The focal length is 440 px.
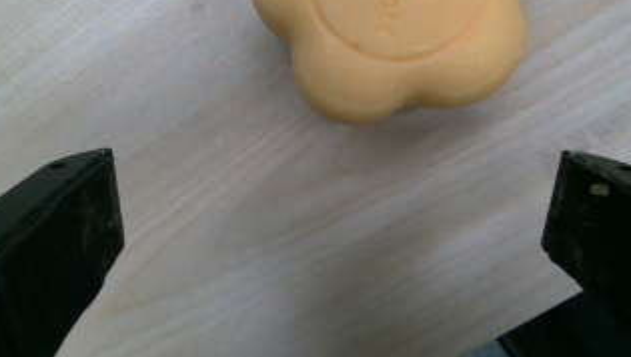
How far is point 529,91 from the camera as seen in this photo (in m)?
0.12

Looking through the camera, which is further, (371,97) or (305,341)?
(305,341)

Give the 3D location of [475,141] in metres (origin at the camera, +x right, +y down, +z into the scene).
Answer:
(0.046, -0.011, 0.126)

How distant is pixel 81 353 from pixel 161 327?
0.03 metres

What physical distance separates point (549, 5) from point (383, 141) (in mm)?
59

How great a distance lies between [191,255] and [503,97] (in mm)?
103

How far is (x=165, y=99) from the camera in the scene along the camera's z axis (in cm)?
12.7

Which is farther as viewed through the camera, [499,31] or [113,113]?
[113,113]

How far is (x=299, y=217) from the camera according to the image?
130 mm

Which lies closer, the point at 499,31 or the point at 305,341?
the point at 499,31

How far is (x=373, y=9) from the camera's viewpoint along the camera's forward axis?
0.286ft

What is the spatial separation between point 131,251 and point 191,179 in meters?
0.03

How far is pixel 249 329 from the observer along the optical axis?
13.6cm

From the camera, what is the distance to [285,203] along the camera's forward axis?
13.0cm

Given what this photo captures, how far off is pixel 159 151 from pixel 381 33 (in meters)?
0.08

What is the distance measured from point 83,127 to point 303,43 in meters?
0.08

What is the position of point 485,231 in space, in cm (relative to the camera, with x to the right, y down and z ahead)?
(5.0, 1.5, 12.9)

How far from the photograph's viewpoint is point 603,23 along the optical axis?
0.12 m

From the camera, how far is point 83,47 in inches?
4.95

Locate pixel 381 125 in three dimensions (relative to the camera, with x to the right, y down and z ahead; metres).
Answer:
(0.019, -0.015, 0.126)

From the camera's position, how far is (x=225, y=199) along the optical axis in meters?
0.13
